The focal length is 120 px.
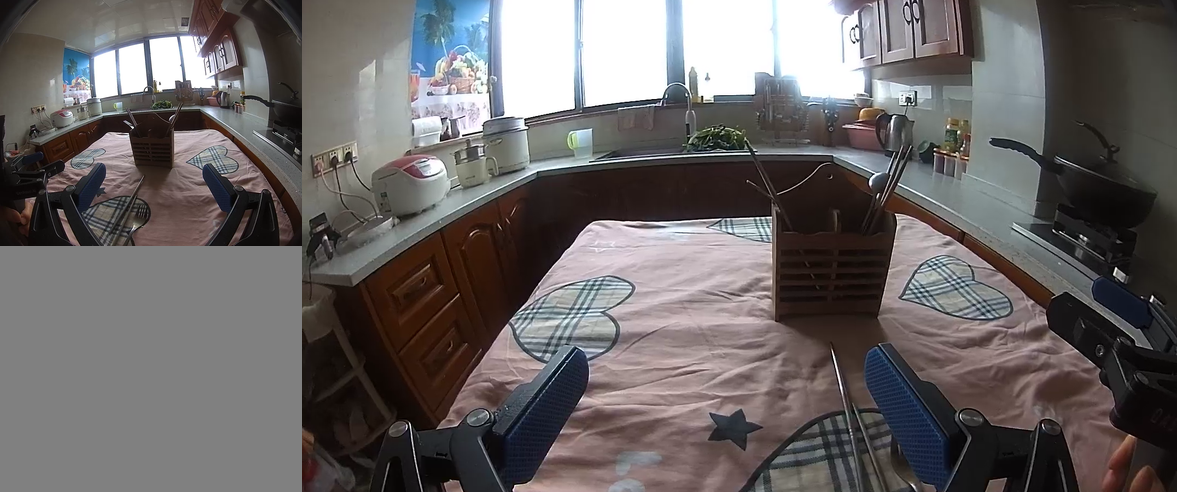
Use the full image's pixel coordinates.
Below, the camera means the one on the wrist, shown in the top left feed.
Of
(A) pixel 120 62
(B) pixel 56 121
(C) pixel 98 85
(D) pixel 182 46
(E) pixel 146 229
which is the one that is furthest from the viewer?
(C) pixel 98 85

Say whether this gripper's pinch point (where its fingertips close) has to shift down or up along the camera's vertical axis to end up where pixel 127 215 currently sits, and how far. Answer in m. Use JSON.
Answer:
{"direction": "down", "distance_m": 0.163}

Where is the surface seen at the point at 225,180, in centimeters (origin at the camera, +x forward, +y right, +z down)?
(7.3, 5.7, 4.0)

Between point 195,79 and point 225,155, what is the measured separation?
201.3 cm

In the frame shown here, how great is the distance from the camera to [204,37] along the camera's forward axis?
106.1 cm

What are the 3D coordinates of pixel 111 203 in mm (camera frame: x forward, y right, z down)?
(250, -112, 196)

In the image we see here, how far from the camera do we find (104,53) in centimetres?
212.8

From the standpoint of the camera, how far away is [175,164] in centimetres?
41.8

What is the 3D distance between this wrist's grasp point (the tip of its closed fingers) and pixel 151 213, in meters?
0.182

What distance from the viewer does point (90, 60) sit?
6.974 ft

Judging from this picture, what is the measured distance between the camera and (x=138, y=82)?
7.328 ft

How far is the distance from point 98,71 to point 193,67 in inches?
83.71

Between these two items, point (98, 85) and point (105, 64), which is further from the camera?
point (98, 85)

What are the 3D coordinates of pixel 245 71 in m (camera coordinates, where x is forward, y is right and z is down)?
(0.677, 0.797, -0.506)

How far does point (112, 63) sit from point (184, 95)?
1729 mm

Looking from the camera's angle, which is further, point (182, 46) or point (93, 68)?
point (93, 68)

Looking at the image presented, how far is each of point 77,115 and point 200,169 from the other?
186.5cm

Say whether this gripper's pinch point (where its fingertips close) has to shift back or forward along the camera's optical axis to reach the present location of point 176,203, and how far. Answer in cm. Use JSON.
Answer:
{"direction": "forward", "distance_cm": 11.0}

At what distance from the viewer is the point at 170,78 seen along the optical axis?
6.872 ft

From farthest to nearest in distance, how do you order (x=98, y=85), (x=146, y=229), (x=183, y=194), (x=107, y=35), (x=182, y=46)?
1. (x=98, y=85)
2. (x=182, y=46)
3. (x=107, y=35)
4. (x=183, y=194)
5. (x=146, y=229)

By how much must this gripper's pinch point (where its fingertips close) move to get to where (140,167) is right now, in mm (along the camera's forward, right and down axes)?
(285, -49, 104)

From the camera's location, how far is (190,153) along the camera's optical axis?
1.556ft

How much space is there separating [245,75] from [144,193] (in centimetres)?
111.8

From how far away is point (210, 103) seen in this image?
1711mm

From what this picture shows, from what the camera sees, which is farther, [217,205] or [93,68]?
[93,68]

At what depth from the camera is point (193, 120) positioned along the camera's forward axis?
1481 mm

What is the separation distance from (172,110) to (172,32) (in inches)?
67.03
